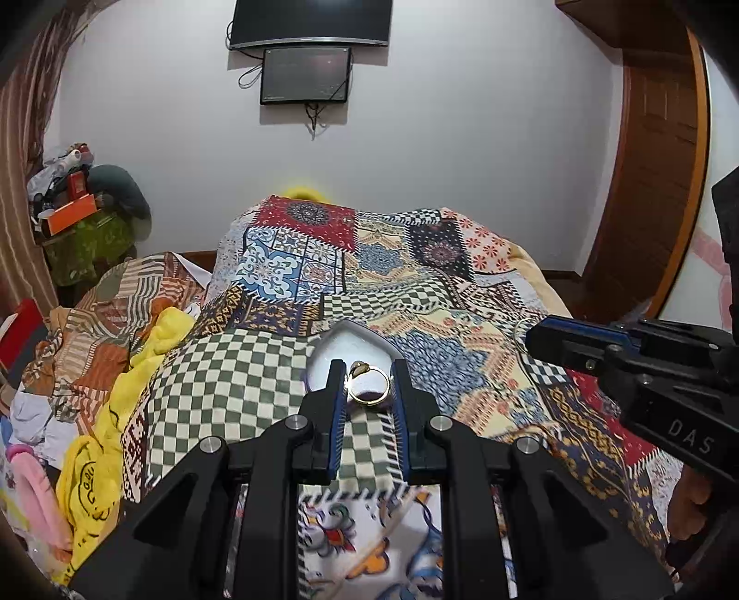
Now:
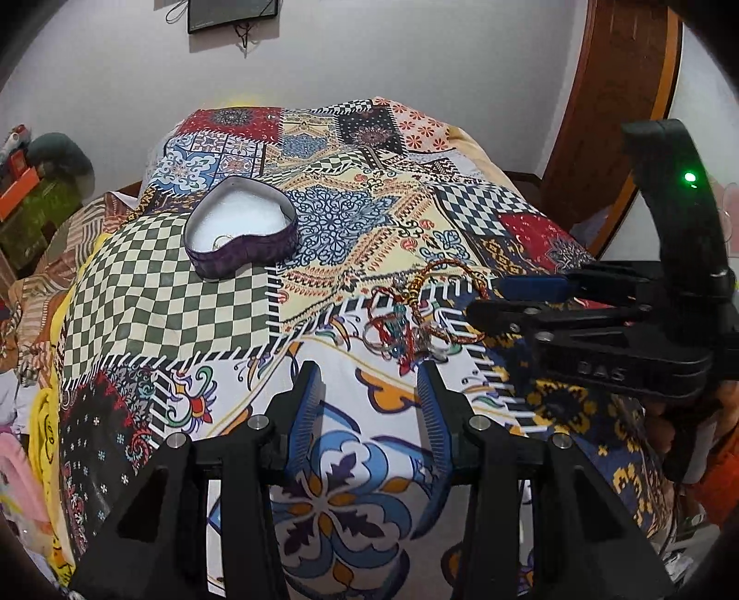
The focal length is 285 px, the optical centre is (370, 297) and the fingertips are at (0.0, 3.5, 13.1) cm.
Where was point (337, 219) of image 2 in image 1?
[436, 369]
